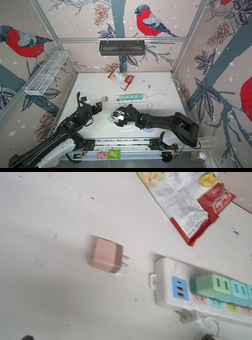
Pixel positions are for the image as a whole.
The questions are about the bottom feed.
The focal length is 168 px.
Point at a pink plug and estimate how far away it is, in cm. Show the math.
Position in the image: (104, 259)
Opposite edges: (90, 250), (122, 260)
Apparent size = sqrt((122 - 90)^2 + (260 - 250)^2) = 34 px
True size ≈ 5.1 cm
Depth = focal length * true size / apparent size = 168 * 5.1 / 34 = 25.2 cm
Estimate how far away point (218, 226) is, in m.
0.49
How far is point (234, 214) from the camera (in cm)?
56.9
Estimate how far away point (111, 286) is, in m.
0.27
